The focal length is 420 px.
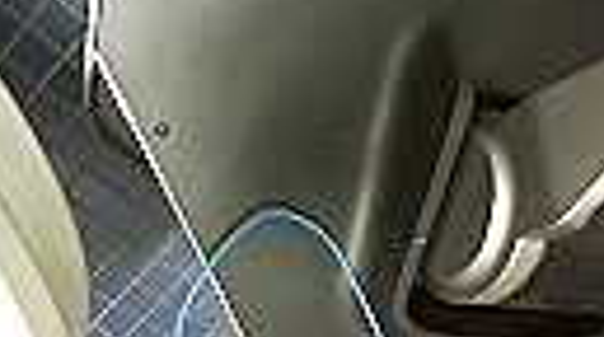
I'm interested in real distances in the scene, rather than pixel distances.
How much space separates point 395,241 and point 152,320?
53.2 cm

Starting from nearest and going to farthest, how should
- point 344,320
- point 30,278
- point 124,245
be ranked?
point 30,278, point 344,320, point 124,245

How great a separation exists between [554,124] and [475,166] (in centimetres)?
5.0

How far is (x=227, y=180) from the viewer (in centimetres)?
28.4

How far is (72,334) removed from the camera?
183 millimetres

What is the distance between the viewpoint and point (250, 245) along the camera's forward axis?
0.971ft

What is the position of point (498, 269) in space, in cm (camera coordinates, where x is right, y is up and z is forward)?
(11.2, -5.8, 23.9)

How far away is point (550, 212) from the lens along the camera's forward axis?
21.3cm

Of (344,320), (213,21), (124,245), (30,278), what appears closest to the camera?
(30,278)

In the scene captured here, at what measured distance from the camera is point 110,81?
0.255 metres

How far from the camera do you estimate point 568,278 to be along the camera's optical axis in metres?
0.242

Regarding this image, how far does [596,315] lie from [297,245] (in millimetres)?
267

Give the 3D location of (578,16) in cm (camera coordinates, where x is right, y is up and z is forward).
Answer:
(22.2, 12.2, 35.2)

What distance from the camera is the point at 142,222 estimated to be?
0.618 meters

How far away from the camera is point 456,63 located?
0.270 m

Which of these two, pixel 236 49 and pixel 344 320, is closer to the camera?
pixel 236 49

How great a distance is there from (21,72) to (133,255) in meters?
0.291

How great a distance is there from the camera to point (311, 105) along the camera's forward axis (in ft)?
0.945

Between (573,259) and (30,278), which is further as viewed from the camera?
(573,259)

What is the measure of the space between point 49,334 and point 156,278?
1.699 ft

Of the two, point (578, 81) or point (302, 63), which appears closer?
point (578, 81)

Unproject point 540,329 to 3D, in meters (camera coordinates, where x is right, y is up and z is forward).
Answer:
(0.199, -0.135, 0.345)

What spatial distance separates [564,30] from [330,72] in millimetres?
207
